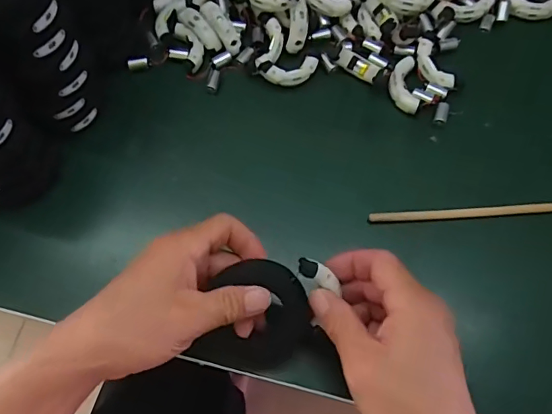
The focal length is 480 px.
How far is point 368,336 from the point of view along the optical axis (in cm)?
30.1

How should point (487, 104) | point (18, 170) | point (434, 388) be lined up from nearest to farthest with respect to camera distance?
point (434, 388) < point (18, 170) < point (487, 104)

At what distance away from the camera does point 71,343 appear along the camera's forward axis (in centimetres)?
27.2

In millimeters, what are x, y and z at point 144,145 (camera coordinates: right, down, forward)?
(-121, -57, 446)

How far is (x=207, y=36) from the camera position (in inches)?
18.20

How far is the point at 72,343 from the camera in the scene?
0.892ft

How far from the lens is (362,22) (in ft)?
1.547

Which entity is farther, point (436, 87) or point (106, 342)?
point (436, 87)

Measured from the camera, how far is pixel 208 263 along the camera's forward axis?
33.1 centimetres

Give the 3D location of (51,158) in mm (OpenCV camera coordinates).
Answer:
(-192, -42, 410)

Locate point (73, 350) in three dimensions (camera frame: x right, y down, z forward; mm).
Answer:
(-116, 82, 271)

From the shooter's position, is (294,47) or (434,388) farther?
(294,47)

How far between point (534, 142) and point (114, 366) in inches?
15.21

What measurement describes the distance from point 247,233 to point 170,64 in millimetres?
219

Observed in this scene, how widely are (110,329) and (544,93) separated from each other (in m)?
0.423

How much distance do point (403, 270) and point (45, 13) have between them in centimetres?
30.8

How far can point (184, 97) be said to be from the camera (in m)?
0.459

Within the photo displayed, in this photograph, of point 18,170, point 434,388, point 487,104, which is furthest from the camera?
point 487,104

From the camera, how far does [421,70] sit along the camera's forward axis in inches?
17.74

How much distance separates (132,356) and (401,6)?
0.380 m

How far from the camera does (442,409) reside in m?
0.270

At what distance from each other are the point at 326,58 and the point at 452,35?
0.125m

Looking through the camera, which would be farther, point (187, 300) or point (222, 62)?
point (222, 62)
